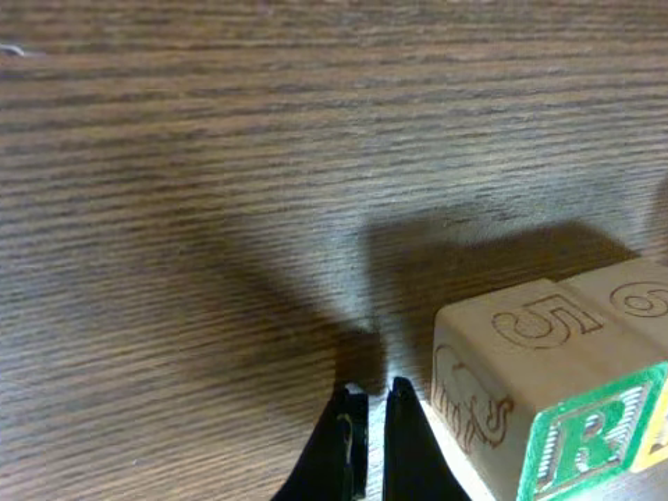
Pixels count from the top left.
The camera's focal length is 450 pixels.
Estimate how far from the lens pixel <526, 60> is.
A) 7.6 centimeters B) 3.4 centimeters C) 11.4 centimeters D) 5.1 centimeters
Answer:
A) 7.6 centimeters
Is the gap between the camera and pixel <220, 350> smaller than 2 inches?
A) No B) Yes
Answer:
A) No
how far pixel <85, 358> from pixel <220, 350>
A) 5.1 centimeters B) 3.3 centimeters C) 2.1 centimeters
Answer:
C) 2.1 centimeters
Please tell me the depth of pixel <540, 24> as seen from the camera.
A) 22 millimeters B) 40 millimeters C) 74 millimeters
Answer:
C) 74 millimeters
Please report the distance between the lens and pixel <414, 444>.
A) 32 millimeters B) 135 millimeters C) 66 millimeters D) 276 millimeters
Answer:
C) 66 millimeters
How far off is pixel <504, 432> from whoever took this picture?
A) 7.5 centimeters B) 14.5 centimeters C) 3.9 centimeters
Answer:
A) 7.5 centimeters
